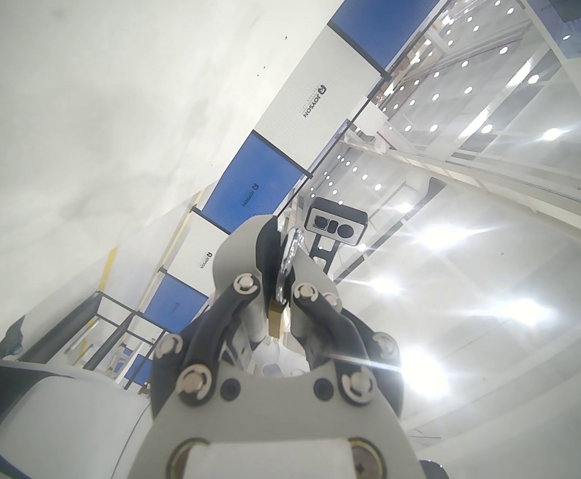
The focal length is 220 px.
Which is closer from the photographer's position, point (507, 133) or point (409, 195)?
point (507, 133)

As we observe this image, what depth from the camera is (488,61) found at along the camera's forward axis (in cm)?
507.7

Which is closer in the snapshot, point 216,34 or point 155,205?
point 216,34

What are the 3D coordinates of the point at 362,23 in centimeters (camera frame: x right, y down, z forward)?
(79.4, -236.6, 225.7)

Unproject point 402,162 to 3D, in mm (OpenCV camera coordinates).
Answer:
(3534, -2434, 6891)

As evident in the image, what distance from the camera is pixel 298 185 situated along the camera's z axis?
316.2 cm

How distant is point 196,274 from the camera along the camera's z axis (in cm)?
407.4

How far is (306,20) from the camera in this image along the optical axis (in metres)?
0.328

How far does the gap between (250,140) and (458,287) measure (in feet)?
16.348

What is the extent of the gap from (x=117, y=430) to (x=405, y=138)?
855.6 centimetres

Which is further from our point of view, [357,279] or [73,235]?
[357,279]

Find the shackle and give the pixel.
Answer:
(290, 252)

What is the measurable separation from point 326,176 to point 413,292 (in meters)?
5.381

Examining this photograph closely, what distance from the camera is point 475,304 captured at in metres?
4.214

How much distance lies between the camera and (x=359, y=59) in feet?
7.897

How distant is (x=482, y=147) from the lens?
16.140 feet

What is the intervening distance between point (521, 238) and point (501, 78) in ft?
12.853

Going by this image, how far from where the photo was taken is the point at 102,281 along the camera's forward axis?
1970mm
